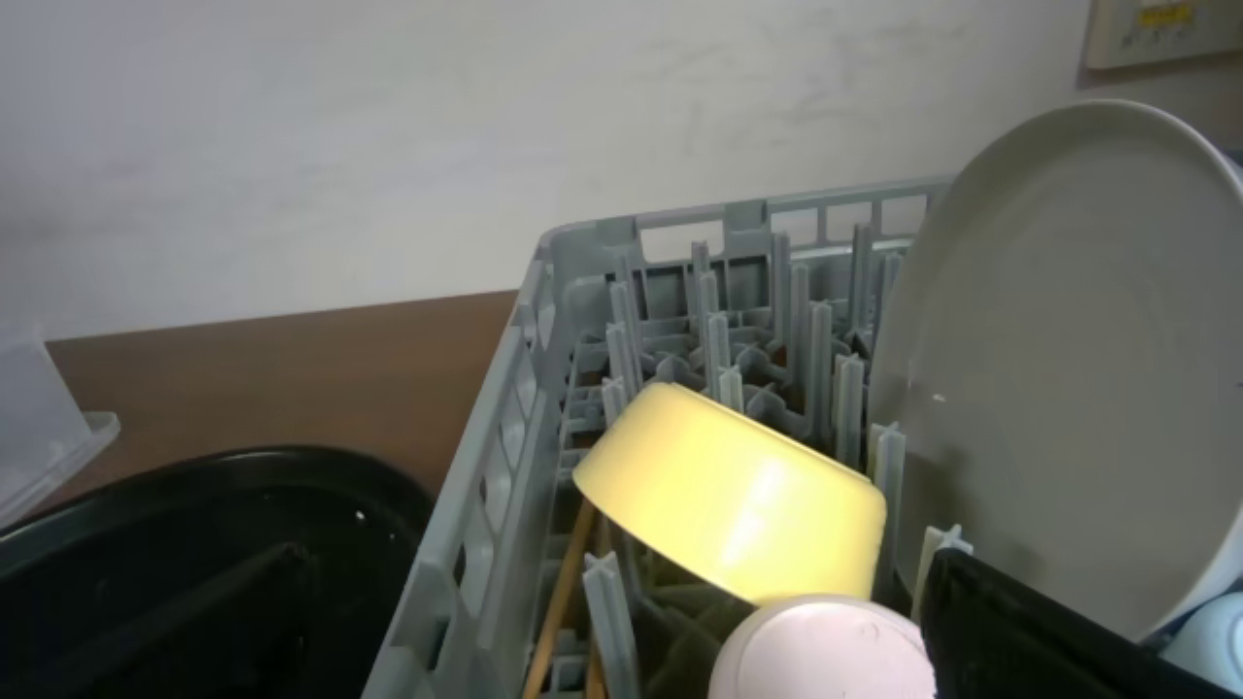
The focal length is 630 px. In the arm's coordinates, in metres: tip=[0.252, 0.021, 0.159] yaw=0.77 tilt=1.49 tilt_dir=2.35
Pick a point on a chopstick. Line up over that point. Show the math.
Chopstick: at (564, 602)
Spot straight below the gripper: below the image
Gap right in the image ≈ -0.049 m
Gap up in the image ≈ 0.125 m
Image right, in the arm's axes = (cos(yaw), sin(yaw)) = (cos(0.77), sin(0.77)) = (0.718, 0.696)
Image up, in the arm's axes = (-sin(yaw), cos(yaw)) = (-0.696, 0.718)
Move = gap right × image right + gap up × image up = -0.049 × (0.718, 0.696) + 0.125 × (-0.696, 0.718) = (-0.122, 0.056) m
Target = tip + move = (0.252, 0.021) + (-0.122, 0.056) = (0.130, 0.077) m
Length of the move = √((-0.122)² + 0.056²) = 0.134 m
Lined up already (within 0.02 m)? 0.134 ≥ 0.02, so no
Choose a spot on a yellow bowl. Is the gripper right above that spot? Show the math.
Yellow bowl: at (748, 507)
Spot straight below the gripper: below the image
Gap right in the image ≈ 0.030 m
Gap up in the image ≈ 0.077 m
Image right, in the arm's axes = (cos(yaw), sin(yaw)) = (cos(0.77), sin(0.77)) = (0.718, 0.696)
Image up, in the arm's axes = (-sin(yaw), cos(yaw)) = (-0.696, 0.718)
Move = gap right × image right + gap up × image up = 0.030 × (0.718, 0.696) + 0.077 × (-0.696, 0.718) = (-0.032, 0.076) m
Target = tip + move = (0.252, 0.021) + (-0.032, 0.076) = (0.220, 0.097) m
Length of the move = √((-0.032)² + 0.076²) = 0.082 m
Lined up (within 0.02 m)? 0.082 ≥ 0.02, so no
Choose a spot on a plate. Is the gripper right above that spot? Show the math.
Plate: at (1059, 362)
Spot straight below the gripper: below the image
Gap right in the image ≈ 0.151 m
Gap up in the image ≈ 0.130 m
Image right, in the arm's axes = (cos(yaw), sin(yaw)) = (cos(0.77), sin(0.77)) = (0.718, 0.696)
Image up, in the arm's axes = (-sin(yaw), cos(yaw)) = (-0.696, 0.718)
Move = gap right × image right + gap up × image up = 0.151 × (0.718, 0.696) + 0.130 × (-0.696, 0.718) = (0.018, 0.198) m
Target = tip + move = (0.252, 0.021) + (0.018, 0.198) = (0.270, 0.219) m
Length of the move = √(0.018² + 0.198²) = 0.199 m
Lined up (within 0.02 m)? 0.199 ≥ 0.02, so no
